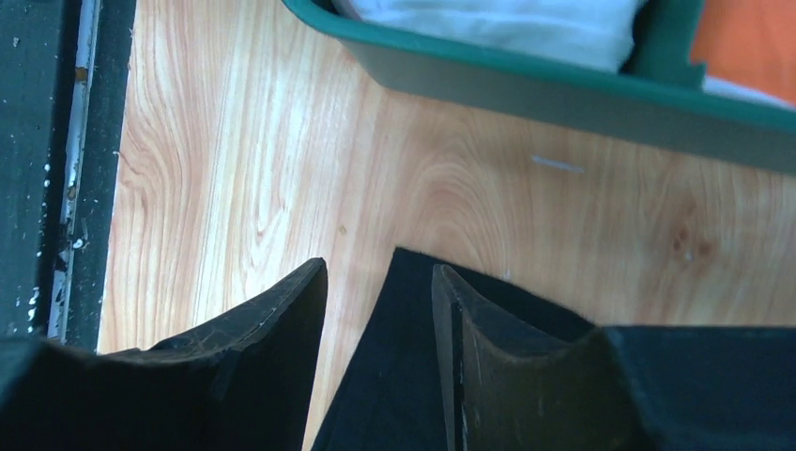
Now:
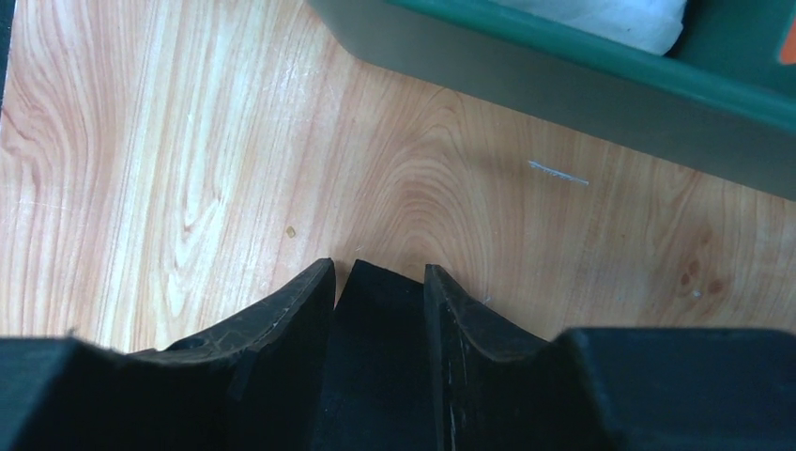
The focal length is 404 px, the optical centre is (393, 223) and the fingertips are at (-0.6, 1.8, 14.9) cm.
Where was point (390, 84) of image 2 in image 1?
[413, 105]
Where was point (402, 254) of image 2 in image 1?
[433, 240]
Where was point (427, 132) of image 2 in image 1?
[446, 140]
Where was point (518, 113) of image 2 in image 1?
[519, 118]
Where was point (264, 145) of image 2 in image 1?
[317, 162]
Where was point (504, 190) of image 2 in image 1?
[513, 182]
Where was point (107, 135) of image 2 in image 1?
[196, 165]
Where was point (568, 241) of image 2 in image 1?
[571, 220]
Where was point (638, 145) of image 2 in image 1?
[621, 134]
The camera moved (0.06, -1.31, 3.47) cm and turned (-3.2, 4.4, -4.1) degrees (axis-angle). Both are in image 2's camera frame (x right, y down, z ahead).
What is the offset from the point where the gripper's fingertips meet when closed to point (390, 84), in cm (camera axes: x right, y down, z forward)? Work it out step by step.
Same point in image 1: (413, 105)
Lens distortion: small
Without the rotation = (413, 105) rotated by (3.2, -4.4, 4.1) degrees = (391, 81)
Disparity in y = 81 − 84 = -3 px, too small to triangulate
Depth ≈ 14.7 cm
Right of the camera = (x − centre x) × depth / focal length = (390 − 393) × 14.7 / 404 = -0.1 cm
Down from the camera = (y − centre y) × depth / focal length = (84 − 223) × 14.7 / 404 = -5.1 cm
From the fingertips = (right, down, depth) − fingertips = (-0.1, -5.1, 14.7) − (-0.6, 1.8, 14.9) = (0.5, -6.9, -0.2) cm
Is that point where the fingertips would close? no
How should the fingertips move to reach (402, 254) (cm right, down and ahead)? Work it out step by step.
Same point in image 1: (433, 240)
Lens distortion: small
Without the rotation = (433, 240) rotated by (3.2, -4.4, 4.1) degrees = (401, 219)
Disparity in y = 219 − 254 = -35 px
Pixels from centre = 219 − 223 = -4 px
Depth = (focal length × move down − pixels from centre × move ahead) / disparity = (404 × (-1.31) − (-4) × 3.47) / (-35) = (-529.24 − (-13.88)) / (-35) = -515.36 / (-35) = 14.7 cm
Right of the camera = (x − centre x) × depth / focal length = (402 − 393) × 14.7 / 404 = 0.3 cm
Down from the camera = (y − centre y) × depth / focal length = (254 − 223) × 14.7 / 404 = 1.1 cm
From the fingertips = (right, down, depth) − fingertips = (0.3, 1.1, 14.7) − (-0.6, 1.8, 14.9) = (0.9, -0.7, -0.2) cm
Is that point where the fingertips would close? yes
